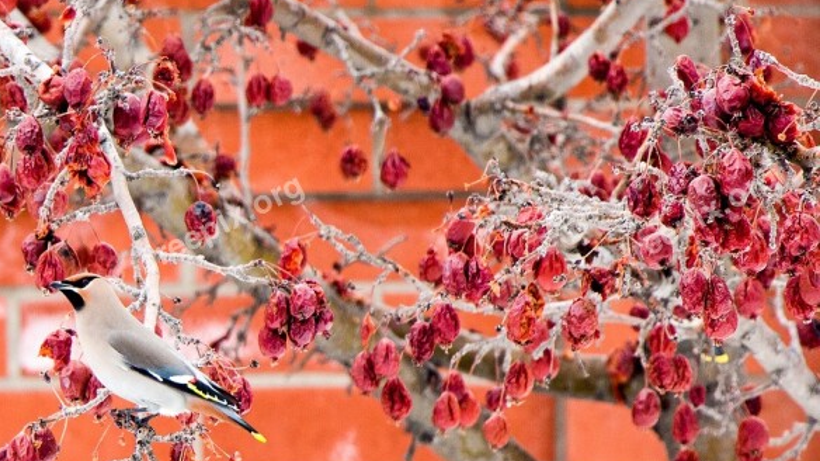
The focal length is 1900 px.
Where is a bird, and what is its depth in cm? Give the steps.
Pixel: (141, 357)
Edge pixels: (51, 284), (264, 442)
Size in the image = √((264 - 51)² + (442 - 284)²) = 265 px
Actual size ≈ 18.4 cm
Depth = focal length · actual size / size in the image = 1900 · 18.4 / 265 = 131.9 cm
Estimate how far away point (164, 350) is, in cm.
129.3
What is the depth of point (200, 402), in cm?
130.7
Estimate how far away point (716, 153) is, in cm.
125.4
